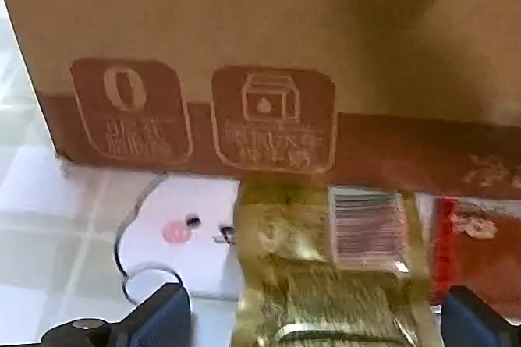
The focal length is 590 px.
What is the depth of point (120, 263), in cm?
17.5
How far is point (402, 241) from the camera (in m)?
0.17
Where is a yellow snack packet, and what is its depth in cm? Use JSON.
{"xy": [334, 315], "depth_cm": 15.0}
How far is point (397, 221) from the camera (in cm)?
17.5
